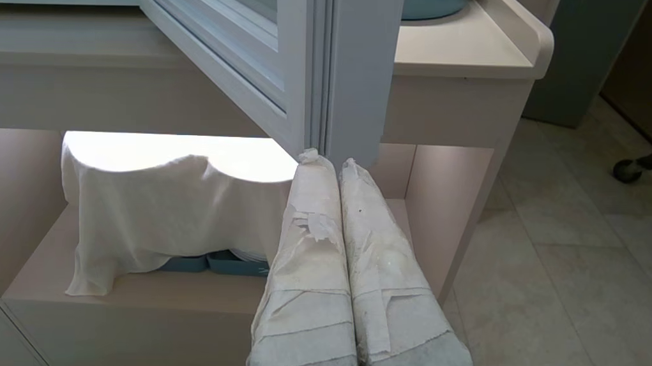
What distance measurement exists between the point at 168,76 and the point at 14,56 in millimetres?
166

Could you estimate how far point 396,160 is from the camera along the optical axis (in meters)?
0.971

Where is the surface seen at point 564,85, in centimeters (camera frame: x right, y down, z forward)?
(107.2, -43.7, 195.2)

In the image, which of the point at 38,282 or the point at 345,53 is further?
the point at 38,282

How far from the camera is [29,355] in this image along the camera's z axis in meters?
0.882

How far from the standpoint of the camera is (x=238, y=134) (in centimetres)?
51.5

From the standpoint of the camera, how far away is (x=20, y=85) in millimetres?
463

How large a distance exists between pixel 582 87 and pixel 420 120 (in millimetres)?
1814

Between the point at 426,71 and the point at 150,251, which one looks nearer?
the point at 426,71

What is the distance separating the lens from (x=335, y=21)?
0.633ft

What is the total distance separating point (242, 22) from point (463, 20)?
367 millimetres

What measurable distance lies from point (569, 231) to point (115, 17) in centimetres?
154.3

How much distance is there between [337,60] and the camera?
0.202 m

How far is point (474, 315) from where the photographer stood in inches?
48.04

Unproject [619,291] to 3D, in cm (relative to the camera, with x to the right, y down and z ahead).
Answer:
(91.8, 34.2, 133.4)

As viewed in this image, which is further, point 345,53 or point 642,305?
point 642,305

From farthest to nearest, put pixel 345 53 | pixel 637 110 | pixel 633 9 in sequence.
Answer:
pixel 637 110 > pixel 633 9 > pixel 345 53

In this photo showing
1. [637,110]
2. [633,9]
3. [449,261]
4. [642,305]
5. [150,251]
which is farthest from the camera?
[637,110]

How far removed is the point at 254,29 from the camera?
27.1 cm

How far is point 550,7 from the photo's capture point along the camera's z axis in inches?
42.26

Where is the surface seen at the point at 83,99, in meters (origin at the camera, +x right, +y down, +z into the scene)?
(-0.286, -0.098, 0.476)

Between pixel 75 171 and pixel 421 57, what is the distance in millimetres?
624

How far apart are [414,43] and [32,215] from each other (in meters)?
0.827
